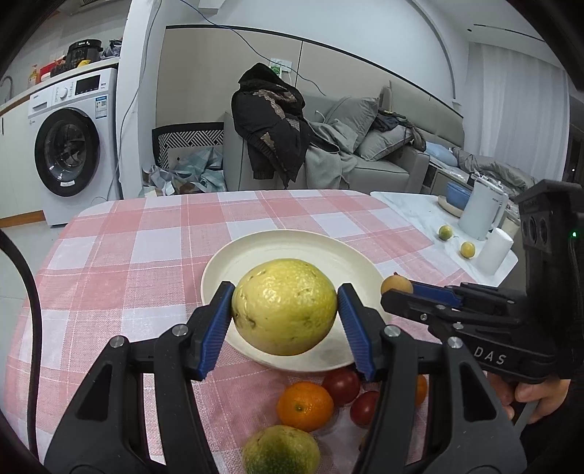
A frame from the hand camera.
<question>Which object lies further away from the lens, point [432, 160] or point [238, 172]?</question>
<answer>It would be point [432, 160].</answer>
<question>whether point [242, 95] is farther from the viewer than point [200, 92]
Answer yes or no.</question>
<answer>no</answer>
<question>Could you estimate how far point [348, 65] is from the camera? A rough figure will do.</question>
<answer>1.5 m, roughly.</answer>
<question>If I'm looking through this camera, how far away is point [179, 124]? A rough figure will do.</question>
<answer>The camera is 1.4 m from point [179, 124].</answer>
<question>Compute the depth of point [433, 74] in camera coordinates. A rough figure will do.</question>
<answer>That's 1.9 m.</answer>
